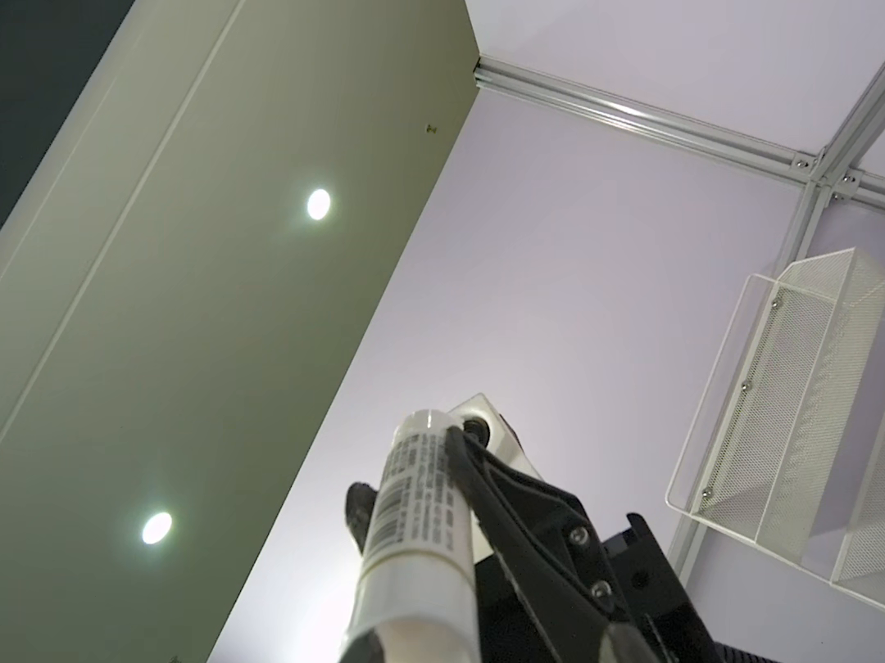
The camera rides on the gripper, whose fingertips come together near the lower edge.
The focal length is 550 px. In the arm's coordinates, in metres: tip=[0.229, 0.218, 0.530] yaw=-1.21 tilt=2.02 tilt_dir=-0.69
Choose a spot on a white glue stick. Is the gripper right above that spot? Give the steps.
White glue stick: pixel (419, 576)
Where the gripper would land: (491, 659)
Error right in the picture ≈ 0.005 m, after correcting for the viewing angle (in raw pixels, the point is left of the landing spot)
Error up in the picture ≈ 0.000 m
Picture right, in the arm's axes = (cos(yaw), sin(yaw)) = (cos(-1.21), sin(-1.21)) = (0.353, -0.936)
Picture up, in the arm's axes = (-sin(yaw), cos(yaw)) = (0.936, 0.353)
Move = error right · picture right + error up · picture up = 0.005 · (0.353, -0.936) + 0.000 · (0.936, 0.353) = (0.002, -0.005) m
Goal = tip + move = (0.229, 0.218) + (0.002, -0.005) = (0.231, 0.213) m
Distance to move = √(0.002² + (-0.005)²) = 0.005 m
Lined up (within 0.02 m)? 0.005 < 0.02, so yes
